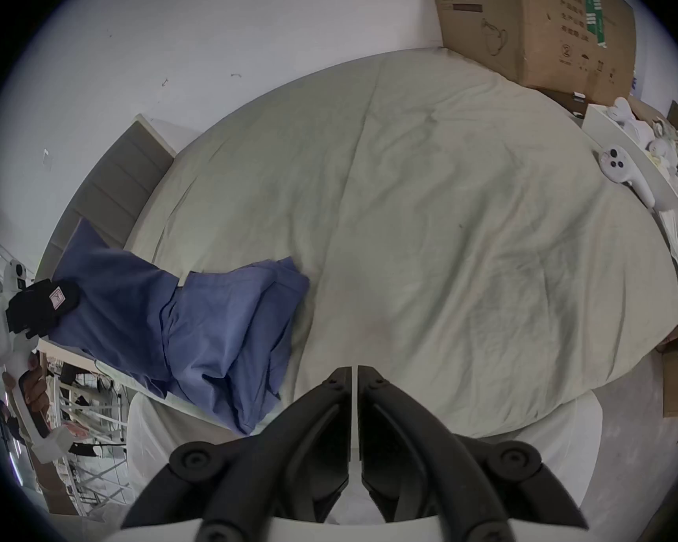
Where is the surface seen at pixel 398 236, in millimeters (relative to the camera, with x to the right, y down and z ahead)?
(60, -36, 221)

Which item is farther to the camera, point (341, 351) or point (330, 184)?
point (330, 184)

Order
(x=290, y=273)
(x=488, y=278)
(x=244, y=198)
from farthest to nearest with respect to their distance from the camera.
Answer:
(x=244, y=198)
(x=290, y=273)
(x=488, y=278)

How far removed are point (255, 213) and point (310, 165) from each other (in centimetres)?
11.5

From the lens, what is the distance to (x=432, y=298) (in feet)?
0.60

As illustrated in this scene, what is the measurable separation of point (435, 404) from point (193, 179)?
0.74 metres

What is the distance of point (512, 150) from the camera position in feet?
0.72

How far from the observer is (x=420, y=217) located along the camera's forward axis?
0.22m

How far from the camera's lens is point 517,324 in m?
0.14

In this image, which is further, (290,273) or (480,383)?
(290,273)

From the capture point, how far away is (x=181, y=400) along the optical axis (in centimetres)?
22.7

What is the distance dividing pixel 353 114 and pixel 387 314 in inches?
15.70

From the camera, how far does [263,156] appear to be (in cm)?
41.5

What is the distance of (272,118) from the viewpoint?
1.726ft

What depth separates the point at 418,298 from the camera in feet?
0.61

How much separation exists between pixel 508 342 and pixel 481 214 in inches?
5.20

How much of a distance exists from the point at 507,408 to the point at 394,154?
0.32 m

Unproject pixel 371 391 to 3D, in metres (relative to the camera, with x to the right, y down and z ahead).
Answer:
(0.012, 0.046, 0.077)

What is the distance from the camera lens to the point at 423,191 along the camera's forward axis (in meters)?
0.23

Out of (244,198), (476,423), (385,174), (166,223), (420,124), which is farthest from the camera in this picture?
(166,223)

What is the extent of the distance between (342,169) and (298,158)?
0.11 metres

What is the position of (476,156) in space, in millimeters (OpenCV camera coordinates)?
(178, -153, 233)

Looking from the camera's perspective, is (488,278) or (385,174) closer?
(488,278)
